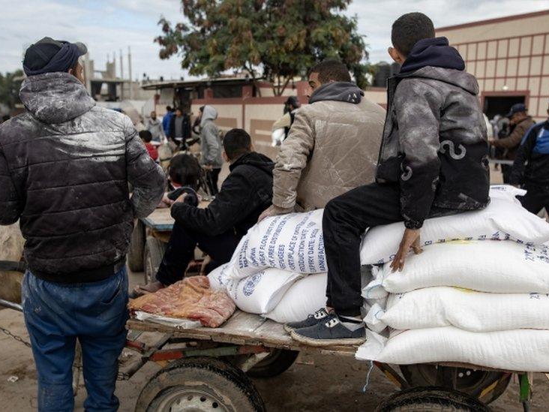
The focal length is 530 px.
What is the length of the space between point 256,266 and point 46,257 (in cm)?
108

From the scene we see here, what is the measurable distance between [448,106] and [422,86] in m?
0.16

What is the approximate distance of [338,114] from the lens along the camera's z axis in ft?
10.5

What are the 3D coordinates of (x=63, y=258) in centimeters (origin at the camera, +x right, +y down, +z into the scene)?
(-105, 26, 263)

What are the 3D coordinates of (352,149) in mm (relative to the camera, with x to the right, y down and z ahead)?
(470, -337, 3167)

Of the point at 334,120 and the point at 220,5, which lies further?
the point at 220,5

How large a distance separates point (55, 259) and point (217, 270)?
1047 millimetres

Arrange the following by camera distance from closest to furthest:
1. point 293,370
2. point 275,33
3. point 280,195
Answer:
point 280,195 → point 293,370 → point 275,33

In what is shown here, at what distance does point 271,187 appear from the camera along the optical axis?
354 centimetres

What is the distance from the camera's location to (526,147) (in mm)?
6105

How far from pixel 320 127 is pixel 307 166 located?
256mm

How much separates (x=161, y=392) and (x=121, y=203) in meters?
1.01

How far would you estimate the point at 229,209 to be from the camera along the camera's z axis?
3469 mm

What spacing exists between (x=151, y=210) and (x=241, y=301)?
70 centimetres

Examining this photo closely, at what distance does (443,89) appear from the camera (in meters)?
2.43

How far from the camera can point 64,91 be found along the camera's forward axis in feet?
8.39

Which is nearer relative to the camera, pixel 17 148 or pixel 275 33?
pixel 17 148

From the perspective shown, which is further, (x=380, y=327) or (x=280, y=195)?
(x=280, y=195)

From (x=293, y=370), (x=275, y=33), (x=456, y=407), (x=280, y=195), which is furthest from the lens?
(x=275, y=33)

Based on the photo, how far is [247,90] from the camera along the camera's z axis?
1689cm

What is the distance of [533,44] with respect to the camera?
613 inches

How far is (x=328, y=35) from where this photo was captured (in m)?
14.6

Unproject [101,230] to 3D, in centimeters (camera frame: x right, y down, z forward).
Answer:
(-88, 13, 269)
